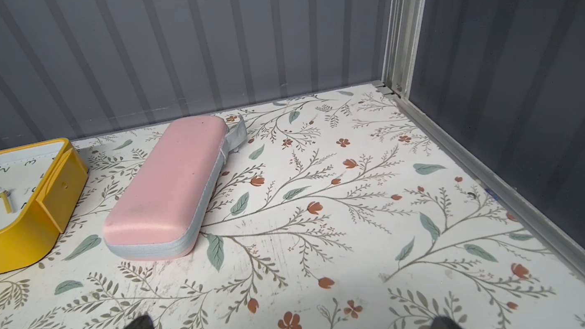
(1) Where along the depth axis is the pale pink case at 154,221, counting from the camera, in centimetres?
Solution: In this image, the depth of the pale pink case at 154,221 is roughly 22.4 centimetres.
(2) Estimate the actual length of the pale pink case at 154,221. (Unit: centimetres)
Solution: Measured end to end, the pale pink case at 154,221 is approximately 17.2 centimetres.
